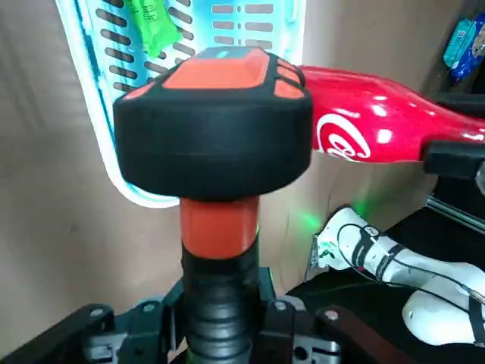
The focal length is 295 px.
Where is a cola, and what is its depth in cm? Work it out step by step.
Location: (370, 128)
Endpoints: (383, 163), (396, 82)
Size in the image = √((396 − 383)² + (163 − 82)²) = 82 px
Real size ≈ 3.7 cm
Depth = focal length × real size ÷ size in the image = 295 × 3.7 ÷ 82 = 13.3 cm
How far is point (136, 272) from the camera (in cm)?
57.1
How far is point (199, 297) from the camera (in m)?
0.109
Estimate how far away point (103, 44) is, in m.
0.377
